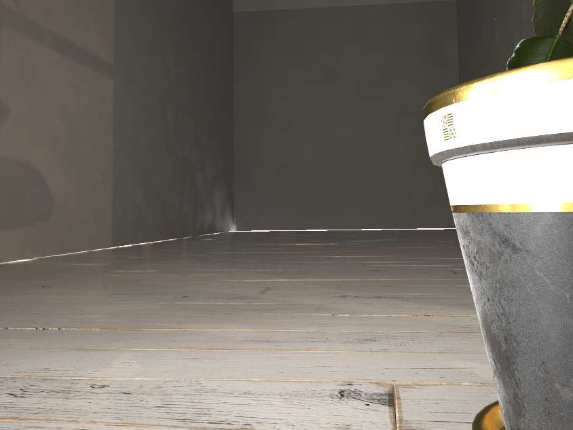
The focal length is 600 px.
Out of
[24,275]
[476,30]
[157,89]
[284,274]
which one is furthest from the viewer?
[476,30]

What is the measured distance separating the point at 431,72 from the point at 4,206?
5.19 m

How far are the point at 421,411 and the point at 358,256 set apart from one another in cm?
216

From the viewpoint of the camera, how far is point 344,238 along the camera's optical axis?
4.61 metres

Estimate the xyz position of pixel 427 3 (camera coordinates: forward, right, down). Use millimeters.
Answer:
(6738, 1634, -2445)

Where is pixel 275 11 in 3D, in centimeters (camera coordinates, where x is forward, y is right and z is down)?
(701, -13, -242)

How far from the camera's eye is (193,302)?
1436 millimetres

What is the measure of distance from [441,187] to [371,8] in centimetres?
224

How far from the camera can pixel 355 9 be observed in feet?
22.5

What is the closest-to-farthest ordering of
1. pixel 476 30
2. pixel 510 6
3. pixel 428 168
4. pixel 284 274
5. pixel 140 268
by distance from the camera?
pixel 284 274
pixel 140 268
pixel 510 6
pixel 476 30
pixel 428 168

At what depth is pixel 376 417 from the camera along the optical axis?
0.63m

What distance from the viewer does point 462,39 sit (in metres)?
6.28

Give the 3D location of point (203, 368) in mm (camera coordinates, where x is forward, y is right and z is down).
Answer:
(829, -111, 204)

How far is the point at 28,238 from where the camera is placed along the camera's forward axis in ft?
9.74

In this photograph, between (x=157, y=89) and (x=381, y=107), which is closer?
(x=157, y=89)

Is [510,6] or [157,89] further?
[157,89]

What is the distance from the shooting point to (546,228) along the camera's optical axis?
1.23ft

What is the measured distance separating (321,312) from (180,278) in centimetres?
84

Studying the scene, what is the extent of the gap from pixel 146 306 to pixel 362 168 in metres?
5.65

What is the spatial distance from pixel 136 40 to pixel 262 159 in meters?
2.99

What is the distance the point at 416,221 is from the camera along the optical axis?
22.2 feet

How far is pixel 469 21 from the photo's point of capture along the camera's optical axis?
19.0ft

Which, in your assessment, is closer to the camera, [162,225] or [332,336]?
[332,336]
